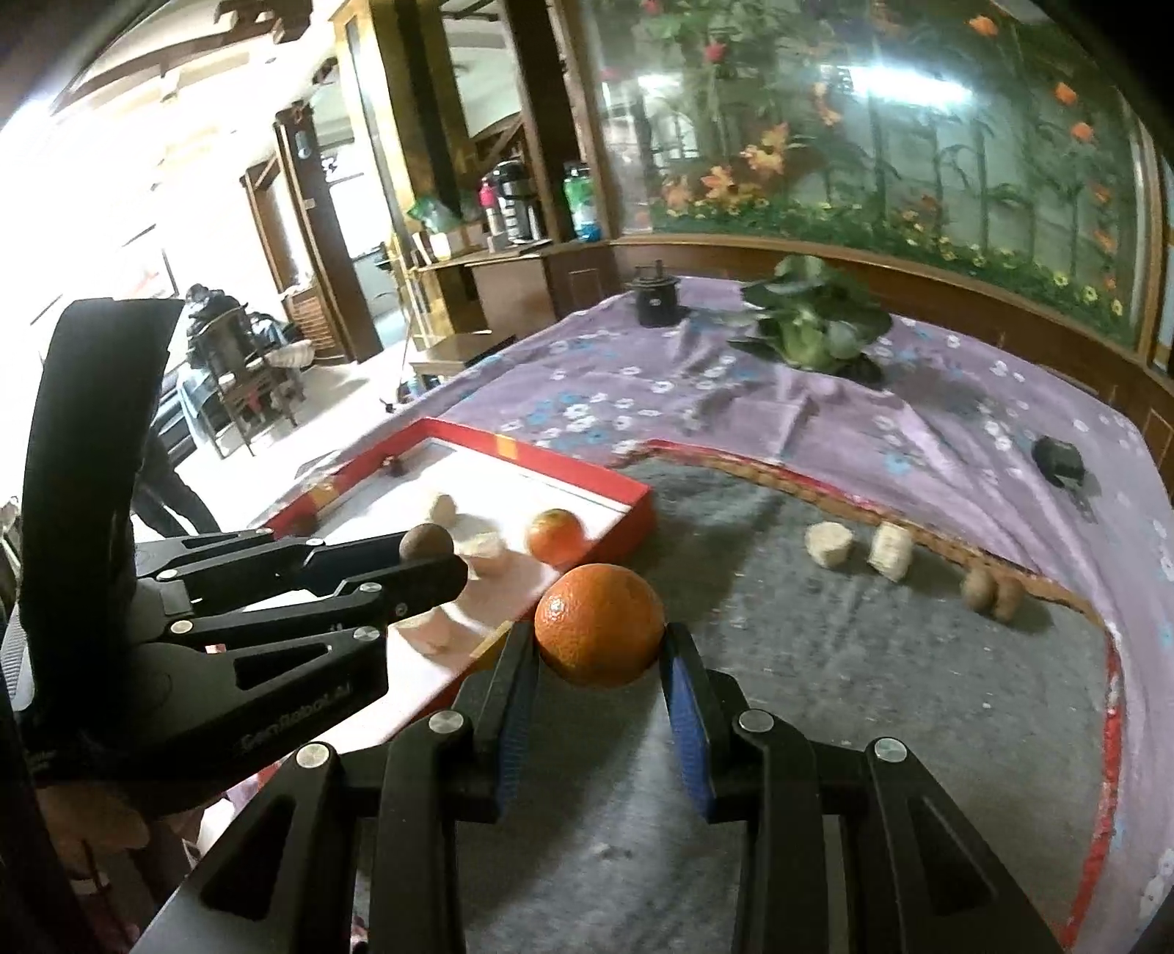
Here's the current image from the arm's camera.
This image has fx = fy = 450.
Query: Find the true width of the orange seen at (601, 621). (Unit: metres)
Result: 0.032 metres.
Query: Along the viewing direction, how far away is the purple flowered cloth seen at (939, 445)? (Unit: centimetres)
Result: 28.2 centimetres.
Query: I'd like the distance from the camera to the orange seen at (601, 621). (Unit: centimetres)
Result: 10.6 centimetres.
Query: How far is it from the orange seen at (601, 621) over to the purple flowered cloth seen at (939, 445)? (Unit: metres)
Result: 0.340 metres.
